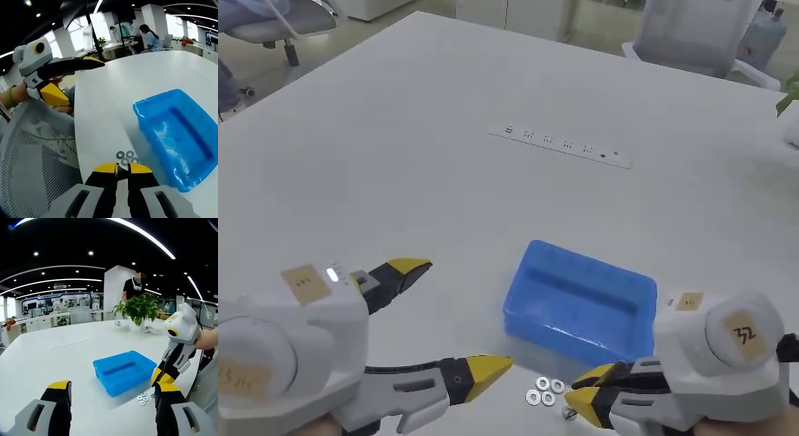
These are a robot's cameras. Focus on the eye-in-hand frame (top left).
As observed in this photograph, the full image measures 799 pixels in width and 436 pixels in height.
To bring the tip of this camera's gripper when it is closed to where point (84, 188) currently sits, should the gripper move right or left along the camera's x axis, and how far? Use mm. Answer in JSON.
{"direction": "left", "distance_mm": 39}

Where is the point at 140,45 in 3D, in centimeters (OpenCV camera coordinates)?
(67.7, -150.7, 178.1)

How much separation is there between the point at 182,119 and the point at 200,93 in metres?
0.16

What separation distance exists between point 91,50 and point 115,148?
703 millimetres

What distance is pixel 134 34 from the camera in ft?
4.35

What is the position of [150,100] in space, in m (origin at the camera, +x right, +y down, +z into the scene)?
(0.078, -0.017, 0.170)

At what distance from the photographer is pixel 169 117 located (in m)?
0.18

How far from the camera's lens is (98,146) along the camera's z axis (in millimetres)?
187

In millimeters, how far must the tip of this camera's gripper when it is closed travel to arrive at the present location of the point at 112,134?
84

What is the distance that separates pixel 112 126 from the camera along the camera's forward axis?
0.21 meters

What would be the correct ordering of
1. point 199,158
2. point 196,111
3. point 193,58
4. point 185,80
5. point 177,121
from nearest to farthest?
point 199,158 → point 196,111 → point 177,121 → point 185,80 → point 193,58

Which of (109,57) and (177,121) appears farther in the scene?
(109,57)

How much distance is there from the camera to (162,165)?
4.60 inches

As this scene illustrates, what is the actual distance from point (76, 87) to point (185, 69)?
1.807 feet

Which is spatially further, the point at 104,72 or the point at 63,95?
the point at 104,72

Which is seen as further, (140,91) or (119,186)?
(140,91)

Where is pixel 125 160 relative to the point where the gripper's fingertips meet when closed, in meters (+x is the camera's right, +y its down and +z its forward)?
(0.007, 0.019, 0.032)

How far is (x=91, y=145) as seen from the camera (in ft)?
0.64

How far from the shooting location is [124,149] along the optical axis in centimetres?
16.6

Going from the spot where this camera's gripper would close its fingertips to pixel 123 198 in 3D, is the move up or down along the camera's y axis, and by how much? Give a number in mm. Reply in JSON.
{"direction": "down", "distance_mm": 70}

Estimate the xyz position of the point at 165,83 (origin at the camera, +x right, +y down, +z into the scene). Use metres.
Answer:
(0.189, -0.093, 0.281)

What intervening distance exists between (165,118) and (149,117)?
3.8 centimetres

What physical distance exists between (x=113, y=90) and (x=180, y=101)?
0.707 feet

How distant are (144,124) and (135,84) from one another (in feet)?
0.67

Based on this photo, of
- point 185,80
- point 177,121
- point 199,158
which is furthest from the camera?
point 185,80

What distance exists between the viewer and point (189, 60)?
0.42 meters

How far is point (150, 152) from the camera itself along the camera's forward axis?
5.75 inches
